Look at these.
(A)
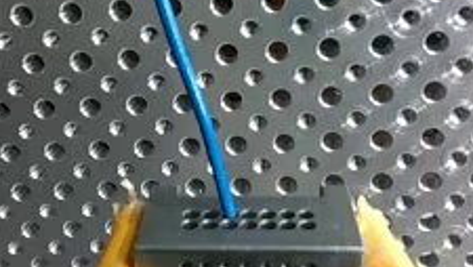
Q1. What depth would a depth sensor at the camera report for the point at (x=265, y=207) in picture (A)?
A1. ~12.3 cm.

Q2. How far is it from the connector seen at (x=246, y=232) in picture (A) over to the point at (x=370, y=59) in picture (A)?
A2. ~14.8 cm.

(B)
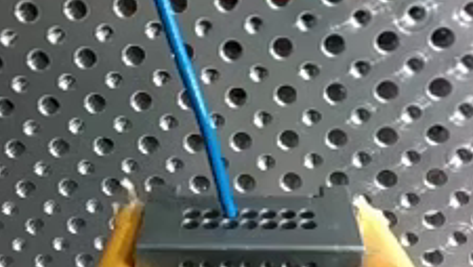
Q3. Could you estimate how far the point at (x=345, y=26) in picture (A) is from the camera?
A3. ~24.3 cm.

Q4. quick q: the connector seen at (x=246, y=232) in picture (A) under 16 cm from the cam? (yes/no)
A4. Yes.

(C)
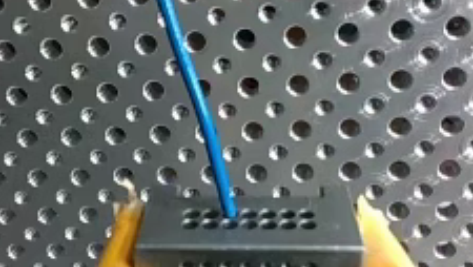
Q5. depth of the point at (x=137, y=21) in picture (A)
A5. ~25.0 cm.

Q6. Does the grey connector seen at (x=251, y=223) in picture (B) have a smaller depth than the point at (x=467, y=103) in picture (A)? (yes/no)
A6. Yes.

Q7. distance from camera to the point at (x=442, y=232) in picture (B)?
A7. ~27.6 cm.

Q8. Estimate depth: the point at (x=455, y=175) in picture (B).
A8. ~26.4 cm.

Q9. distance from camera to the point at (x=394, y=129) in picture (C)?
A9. ~26.2 cm.

